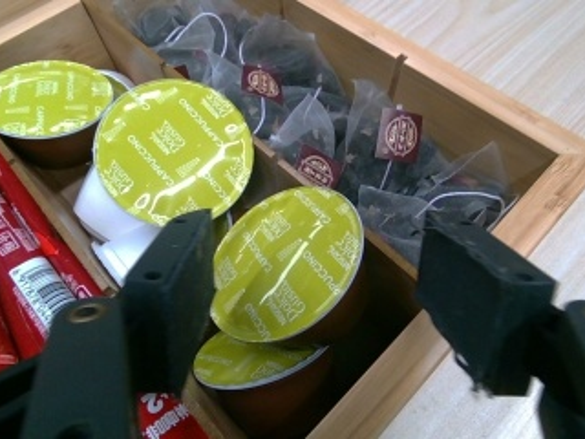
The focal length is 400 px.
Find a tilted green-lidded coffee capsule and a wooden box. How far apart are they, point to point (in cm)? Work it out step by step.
Tilted green-lidded coffee capsule: pixel (289, 264), depth ≈ 11.3 cm
Wooden box: pixel (569, 163), depth ≈ 12.9 cm
Offset across the image ≈ 9.7 cm
Depth offset = 12.9 - 11.3 = 1.6 cm
Distance = sqrt(offset across the image^2 + depth offset^2) = sqrt(9.7^2 + 1.6^2) = 9.8 cm
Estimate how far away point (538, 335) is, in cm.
6.6
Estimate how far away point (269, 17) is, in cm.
18.3
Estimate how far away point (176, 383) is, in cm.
7.1
